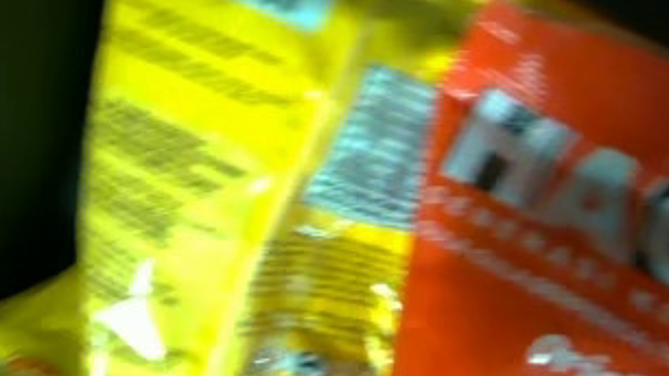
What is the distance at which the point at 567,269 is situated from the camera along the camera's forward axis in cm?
13.2

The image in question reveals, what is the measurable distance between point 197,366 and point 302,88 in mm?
62

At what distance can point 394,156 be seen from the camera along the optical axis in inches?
5.37

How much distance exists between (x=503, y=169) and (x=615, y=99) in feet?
0.073

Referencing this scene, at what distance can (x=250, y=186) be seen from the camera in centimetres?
13.9

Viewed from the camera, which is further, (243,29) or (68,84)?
(68,84)

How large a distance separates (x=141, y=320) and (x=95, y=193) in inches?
1.12

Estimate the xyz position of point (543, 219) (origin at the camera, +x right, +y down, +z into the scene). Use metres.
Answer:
(0.038, 0.006, 0.132)

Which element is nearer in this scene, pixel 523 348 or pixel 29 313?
pixel 523 348

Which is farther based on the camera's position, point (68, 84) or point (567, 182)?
point (68, 84)

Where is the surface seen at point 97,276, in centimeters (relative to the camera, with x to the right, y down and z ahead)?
(-5.0, 1.9, 14.7)

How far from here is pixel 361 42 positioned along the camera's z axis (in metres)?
0.134

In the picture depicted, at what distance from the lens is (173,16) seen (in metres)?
0.135

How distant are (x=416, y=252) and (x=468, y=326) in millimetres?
17

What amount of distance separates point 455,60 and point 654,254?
49 mm

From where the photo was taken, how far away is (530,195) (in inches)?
5.19

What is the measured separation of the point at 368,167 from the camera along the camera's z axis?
0.138 m

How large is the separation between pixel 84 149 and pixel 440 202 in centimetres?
9.1

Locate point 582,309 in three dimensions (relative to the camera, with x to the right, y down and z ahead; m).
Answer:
(0.045, 0.022, 0.132)

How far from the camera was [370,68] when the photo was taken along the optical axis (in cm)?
13.4

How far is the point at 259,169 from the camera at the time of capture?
0.454 feet
